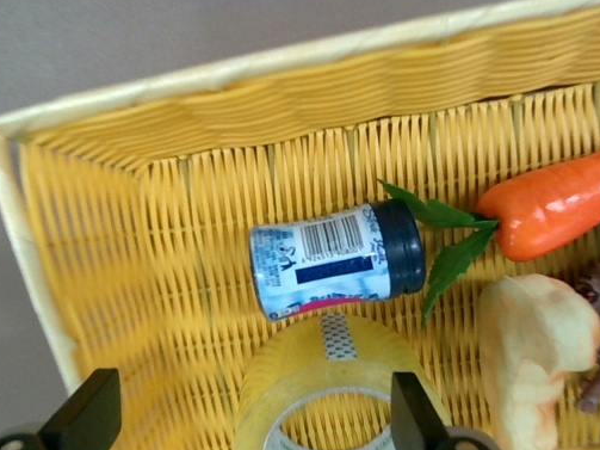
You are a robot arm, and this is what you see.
[request] please estimate depth for point <314, 191>
I need it in centimetres. Just the number.
[reply] 24.6
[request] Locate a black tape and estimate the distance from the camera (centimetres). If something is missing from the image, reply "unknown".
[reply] unknown
[request] Depth reading at point <140, 337> (centimetres)? Just the number.
[reply] 25.0
[request] Give the pixel coordinates of the tape. If something is missing from the image, reply "unknown".
[reply] <326, 413>
